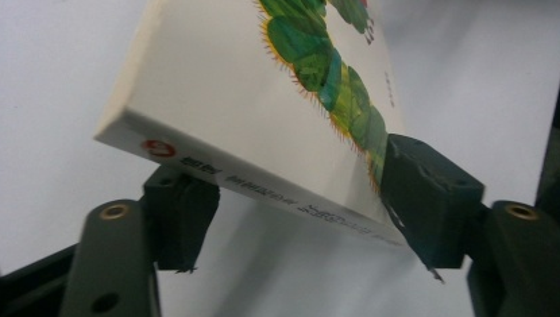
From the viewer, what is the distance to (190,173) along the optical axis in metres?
0.074

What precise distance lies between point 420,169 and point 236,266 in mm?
87

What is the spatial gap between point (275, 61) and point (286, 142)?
0.075ft

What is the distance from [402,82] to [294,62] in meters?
0.124

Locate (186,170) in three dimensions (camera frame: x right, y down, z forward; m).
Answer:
(-0.023, 0.003, 0.073)

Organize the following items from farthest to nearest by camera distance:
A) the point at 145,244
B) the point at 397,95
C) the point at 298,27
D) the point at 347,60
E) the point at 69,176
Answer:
the point at 397,95
the point at 69,176
the point at 347,60
the point at 298,27
the point at 145,244

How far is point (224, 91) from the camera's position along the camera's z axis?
0.066 metres

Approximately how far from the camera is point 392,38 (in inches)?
7.94

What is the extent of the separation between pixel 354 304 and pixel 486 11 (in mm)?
238

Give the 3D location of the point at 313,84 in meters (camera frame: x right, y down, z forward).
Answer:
(0.010, -0.023, 0.090)

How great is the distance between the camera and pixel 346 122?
3.85 inches

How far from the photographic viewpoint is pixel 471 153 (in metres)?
0.165

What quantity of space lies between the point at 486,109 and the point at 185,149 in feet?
0.627

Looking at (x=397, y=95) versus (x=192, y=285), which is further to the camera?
(x=397, y=95)

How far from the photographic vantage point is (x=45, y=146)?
146 mm

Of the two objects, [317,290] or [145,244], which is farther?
[317,290]

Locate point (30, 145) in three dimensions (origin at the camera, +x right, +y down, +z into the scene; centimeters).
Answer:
(-12.4, -0.7, 14.6)

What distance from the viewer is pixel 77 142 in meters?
0.148

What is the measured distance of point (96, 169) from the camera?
0.143 m

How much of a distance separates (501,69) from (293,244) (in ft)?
0.610

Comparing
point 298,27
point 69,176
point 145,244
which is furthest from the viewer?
point 69,176

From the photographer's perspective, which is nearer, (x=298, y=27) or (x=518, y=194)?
(x=298, y=27)

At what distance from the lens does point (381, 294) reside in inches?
5.02
